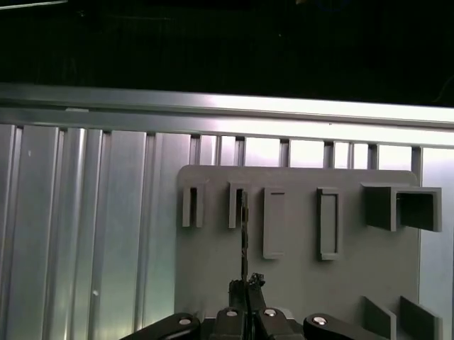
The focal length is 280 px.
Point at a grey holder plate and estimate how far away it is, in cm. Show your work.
Position in the image: (331, 244)
Edges: (177, 249), (419, 255)
Size in the image = √((419 - 177)² + (255 - 249)²) = 242 px
True size ≈ 20.8 cm
Distance from the camera = focal length × true size / size in the image = 280 × 20.8 / 242 = 24.1 cm
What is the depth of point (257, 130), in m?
0.249
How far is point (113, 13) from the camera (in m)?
1.003
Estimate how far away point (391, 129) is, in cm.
25.0
